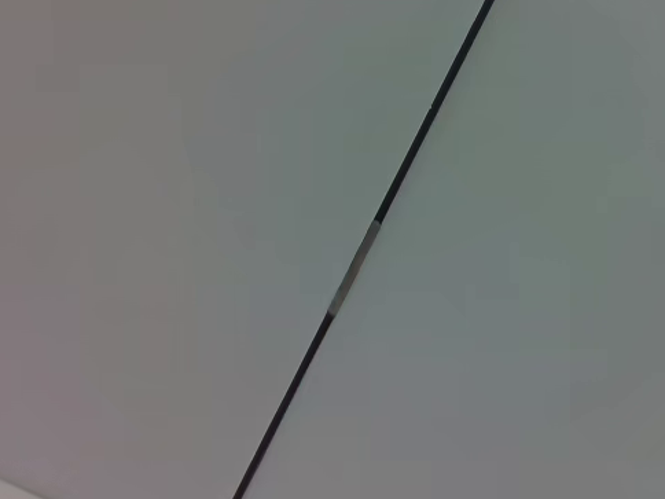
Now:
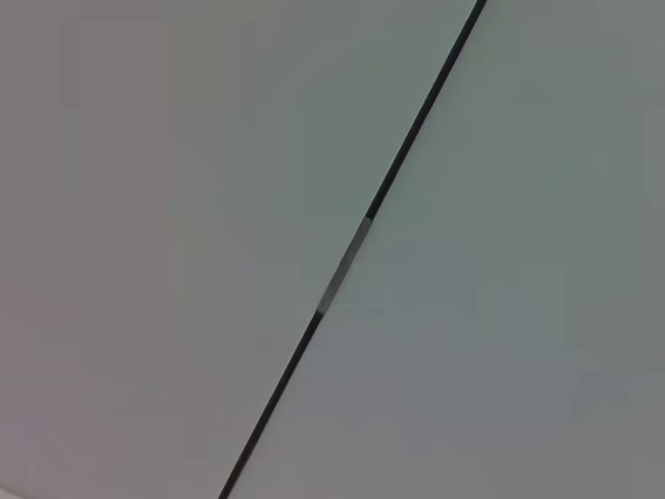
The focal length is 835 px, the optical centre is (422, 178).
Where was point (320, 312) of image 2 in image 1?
[331, 314]
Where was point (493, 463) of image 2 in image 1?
[504, 463]
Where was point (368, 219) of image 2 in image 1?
[377, 222]
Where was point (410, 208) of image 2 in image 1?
[418, 210]
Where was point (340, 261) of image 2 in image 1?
[349, 264]
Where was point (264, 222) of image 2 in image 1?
[274, 225]
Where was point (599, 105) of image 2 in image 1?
[605, 106]
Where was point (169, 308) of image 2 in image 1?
[182, 312]
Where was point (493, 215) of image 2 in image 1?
[501, 216]
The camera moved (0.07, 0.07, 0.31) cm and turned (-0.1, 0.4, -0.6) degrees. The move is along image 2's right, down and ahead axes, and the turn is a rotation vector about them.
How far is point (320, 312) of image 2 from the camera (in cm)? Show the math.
Match in image 1: (331, 314)
Lens distortion: small
With the camera's turn undone = (331, 314) rotated by (0.1, -0.4, 0.6) degrees = (324, 312)
Parallax in x = 324 - 320 = 4 px, too small to triangulate
Depth by eye: about 36.5 cm
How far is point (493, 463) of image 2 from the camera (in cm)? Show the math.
Match in image 1: (504, 463)
Lens distortion: small
With the camera's turn undone = (504, 463) rotated by (0.1, -0.4, 0.6) degrees = (495, 462)
Parallax in x = 495 - 493 = 2 px, too small to triangulate
Depth by eye: about 37.1 cm
